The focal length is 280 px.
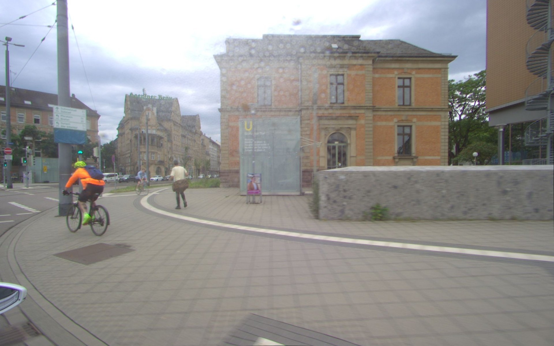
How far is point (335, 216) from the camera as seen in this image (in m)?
7.85

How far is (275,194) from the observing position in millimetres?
15698

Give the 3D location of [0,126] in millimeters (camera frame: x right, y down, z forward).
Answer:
(-51655, -9259, 52866)

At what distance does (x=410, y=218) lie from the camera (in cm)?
759

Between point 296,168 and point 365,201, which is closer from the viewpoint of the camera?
point 365,201

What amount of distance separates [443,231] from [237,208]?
685 cm

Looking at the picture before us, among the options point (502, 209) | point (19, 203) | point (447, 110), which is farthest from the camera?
point (447, 110)

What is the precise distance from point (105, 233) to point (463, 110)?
62310 millimetres

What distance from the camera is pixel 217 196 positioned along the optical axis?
15.6m

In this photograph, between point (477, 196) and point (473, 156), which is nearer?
point (477, 196)

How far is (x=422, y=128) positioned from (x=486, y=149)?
39.7 feet

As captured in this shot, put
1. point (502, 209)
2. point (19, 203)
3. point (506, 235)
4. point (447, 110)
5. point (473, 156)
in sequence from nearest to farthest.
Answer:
1. point (506, 235)
2. point (502, 209)
3. point (19, 203)
4. point (447, 110)
5. point (473, 156)

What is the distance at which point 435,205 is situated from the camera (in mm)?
7551

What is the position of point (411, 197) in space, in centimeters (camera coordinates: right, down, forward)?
(359, 49, 761)

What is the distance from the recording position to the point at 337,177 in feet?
25.7

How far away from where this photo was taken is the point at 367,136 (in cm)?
2400

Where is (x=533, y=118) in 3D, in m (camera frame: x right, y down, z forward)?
(23.32, -5.22, 25.81)

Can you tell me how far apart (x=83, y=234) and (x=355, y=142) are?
824 inches

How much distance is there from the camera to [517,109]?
27423 mm

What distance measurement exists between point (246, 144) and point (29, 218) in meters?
9.63

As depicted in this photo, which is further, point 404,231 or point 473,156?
point 473,156

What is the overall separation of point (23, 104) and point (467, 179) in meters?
80.8

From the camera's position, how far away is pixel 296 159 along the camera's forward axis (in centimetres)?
1552
